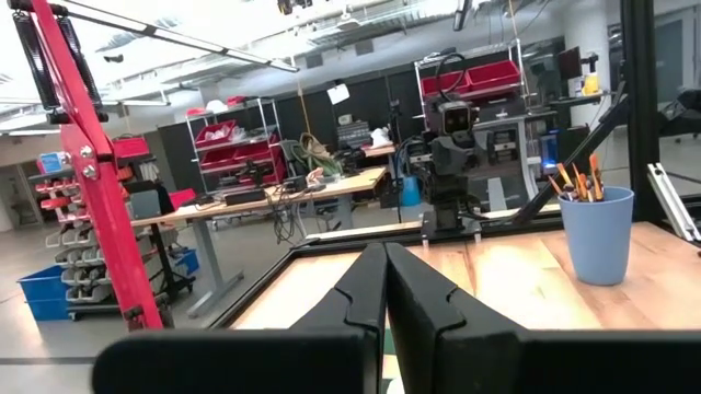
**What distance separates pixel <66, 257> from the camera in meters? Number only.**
2.88

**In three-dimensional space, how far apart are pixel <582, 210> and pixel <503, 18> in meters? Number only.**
5.28

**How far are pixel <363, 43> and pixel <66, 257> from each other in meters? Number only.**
4.36

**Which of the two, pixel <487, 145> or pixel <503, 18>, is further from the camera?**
pixel <503, 18>

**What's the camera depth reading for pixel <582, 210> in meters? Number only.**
0.46

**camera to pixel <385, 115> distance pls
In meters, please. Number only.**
4.79

